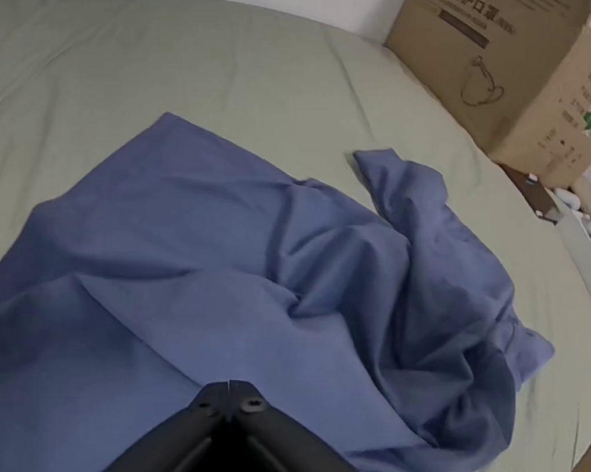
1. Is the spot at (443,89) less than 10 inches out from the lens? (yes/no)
no
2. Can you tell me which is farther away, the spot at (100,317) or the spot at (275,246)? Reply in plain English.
The spot at (275,246) is more distant.
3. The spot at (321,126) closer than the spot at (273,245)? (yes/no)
no
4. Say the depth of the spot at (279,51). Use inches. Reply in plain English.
Around 23.3 inches.
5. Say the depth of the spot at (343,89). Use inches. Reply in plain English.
Approximately 22.4 inches.
